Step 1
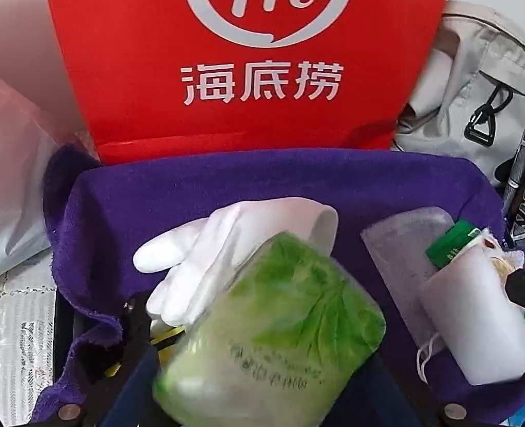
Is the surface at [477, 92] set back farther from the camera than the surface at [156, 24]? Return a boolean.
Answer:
True
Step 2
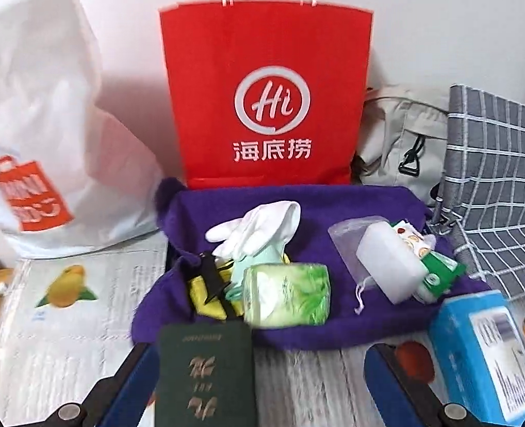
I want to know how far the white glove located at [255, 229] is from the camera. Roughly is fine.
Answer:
That's 13 in.
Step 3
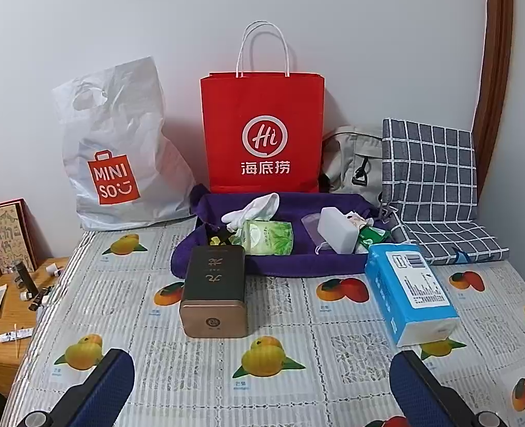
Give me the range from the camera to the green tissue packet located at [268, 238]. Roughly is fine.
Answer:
Its depth is about 19 in.
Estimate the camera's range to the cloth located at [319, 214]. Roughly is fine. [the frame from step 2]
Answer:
Around 17 in.
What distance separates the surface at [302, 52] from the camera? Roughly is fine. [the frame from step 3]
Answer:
25 in from the camera.
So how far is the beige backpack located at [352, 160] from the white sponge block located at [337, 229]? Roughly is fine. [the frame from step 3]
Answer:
8 in
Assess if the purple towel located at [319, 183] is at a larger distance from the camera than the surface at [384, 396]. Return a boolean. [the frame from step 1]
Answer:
True
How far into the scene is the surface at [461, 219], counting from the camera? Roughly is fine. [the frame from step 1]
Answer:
It's 9 in away.
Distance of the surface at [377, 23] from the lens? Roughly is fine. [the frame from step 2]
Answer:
About 16 in from the camera.
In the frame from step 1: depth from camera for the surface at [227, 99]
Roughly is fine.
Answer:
It's roughly 7 in from the lens.
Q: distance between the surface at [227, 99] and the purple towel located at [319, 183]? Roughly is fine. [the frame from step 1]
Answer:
roughly 4 in
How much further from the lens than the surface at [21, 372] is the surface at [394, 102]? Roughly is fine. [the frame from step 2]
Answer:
About 5 in further away.
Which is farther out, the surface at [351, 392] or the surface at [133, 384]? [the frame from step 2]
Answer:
Farther: the surface at [351, 392]
